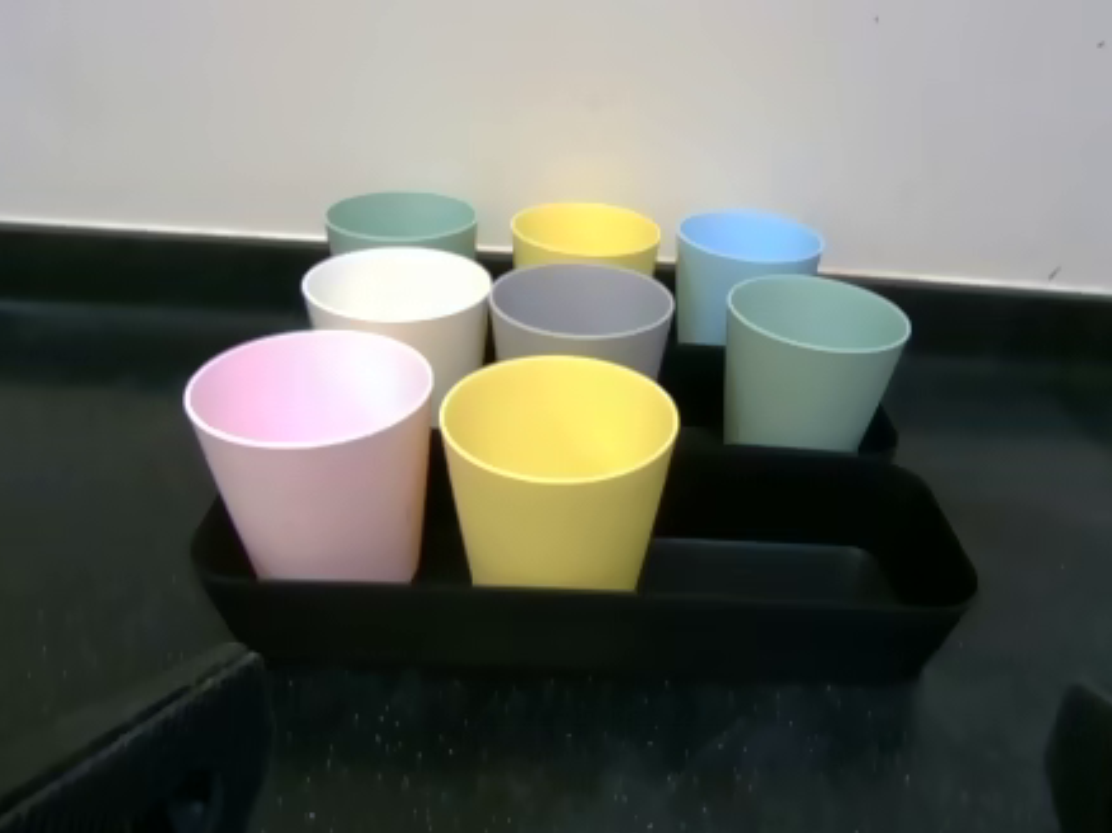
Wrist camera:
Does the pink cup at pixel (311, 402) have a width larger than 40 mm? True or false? true
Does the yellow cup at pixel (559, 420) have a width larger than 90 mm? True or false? false
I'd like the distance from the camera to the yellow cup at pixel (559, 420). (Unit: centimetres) 31.0 cm
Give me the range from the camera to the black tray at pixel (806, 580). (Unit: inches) 13.7 in
